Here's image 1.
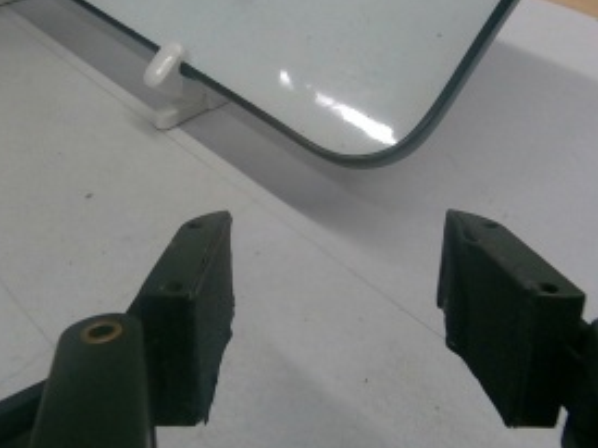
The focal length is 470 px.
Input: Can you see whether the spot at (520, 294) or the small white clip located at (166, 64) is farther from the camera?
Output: The small white clip located at (166, 64), it's more distant.
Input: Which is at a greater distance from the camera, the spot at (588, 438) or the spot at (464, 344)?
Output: I'd go with the spot at (464, 344).
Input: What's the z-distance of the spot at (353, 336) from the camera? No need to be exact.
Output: It's 16 centimeters away.
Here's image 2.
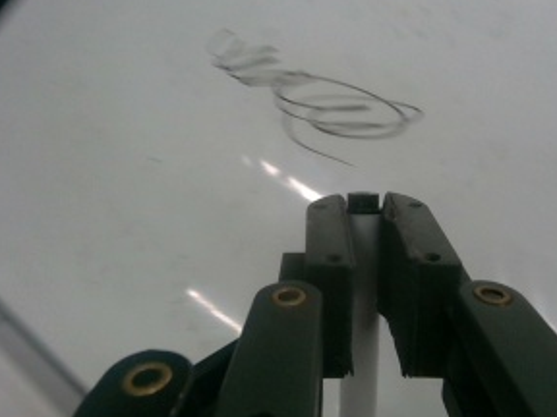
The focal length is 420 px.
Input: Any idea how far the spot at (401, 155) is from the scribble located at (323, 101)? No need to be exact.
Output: Best guess: 5 centimeters.
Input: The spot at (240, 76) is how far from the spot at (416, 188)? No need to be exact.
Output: The distance is about 11 centimeters.
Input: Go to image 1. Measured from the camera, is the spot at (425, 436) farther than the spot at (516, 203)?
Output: no
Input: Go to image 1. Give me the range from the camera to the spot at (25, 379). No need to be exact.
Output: It's 15 centimeters away.
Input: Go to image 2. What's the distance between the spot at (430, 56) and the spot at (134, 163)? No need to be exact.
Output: Roughly 16 centimeters.
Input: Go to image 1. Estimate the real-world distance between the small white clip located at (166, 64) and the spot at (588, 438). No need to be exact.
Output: The distance is about 20 centimeters.
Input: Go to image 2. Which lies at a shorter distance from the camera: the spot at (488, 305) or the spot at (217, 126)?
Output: I'd say the spot at (488, 305).
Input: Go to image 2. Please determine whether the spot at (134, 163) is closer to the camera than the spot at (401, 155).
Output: no
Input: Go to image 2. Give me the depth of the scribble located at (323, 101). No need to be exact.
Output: The depth is 20 centimeters.
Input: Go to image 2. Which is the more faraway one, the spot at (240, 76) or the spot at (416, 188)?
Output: The spot at (240, 76), by depth.
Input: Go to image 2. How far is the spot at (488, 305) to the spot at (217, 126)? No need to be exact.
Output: Best guess: 17 centimeters.
